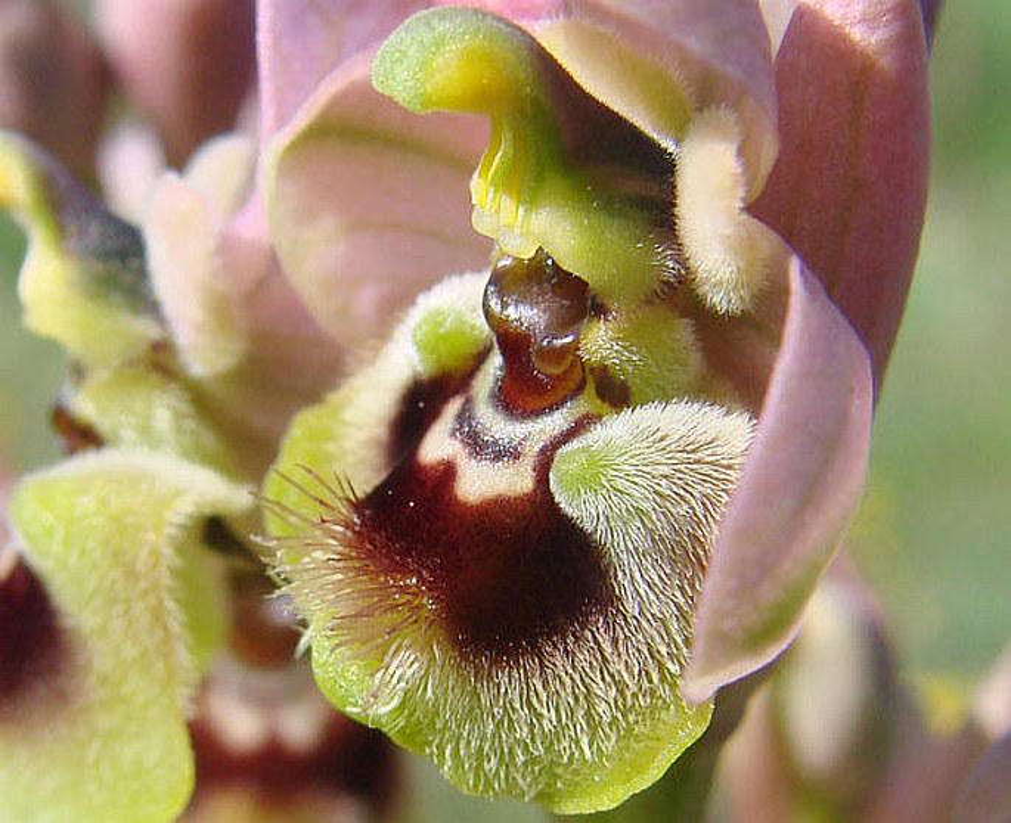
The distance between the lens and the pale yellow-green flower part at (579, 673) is 5.7 centimetres.
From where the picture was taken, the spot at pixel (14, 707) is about 6.5 centimetres away.
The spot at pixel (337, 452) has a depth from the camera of 6.2 centimetres.
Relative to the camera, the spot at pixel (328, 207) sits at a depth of 6.3 centimetres.
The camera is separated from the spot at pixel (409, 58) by 5.6 centimetres.
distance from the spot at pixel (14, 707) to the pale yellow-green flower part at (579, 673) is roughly 1.6 centimetres
